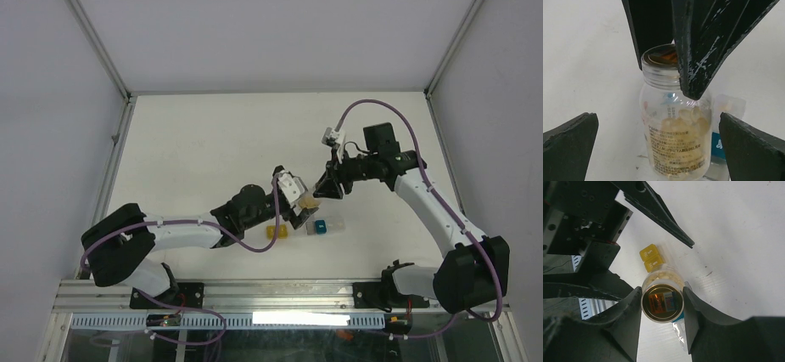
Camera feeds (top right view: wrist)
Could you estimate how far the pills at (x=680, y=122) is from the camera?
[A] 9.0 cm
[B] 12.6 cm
[B] 12.6 cm
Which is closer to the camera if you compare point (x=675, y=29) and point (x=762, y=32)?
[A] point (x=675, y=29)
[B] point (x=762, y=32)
[A] point (x=675, y=29)
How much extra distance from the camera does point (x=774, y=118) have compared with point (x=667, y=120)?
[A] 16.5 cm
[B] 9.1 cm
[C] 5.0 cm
[A] 16.5 cm
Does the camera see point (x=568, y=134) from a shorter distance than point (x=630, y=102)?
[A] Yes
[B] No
[A] Yes
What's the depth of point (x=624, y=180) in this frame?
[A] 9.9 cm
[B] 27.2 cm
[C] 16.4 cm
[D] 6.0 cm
[B] 27.2 cm
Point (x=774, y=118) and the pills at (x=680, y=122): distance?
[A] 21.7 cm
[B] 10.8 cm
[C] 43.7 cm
[A] 21.7 cm
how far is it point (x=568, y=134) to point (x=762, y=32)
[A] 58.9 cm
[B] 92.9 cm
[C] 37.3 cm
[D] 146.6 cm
[C] 37.3 cm
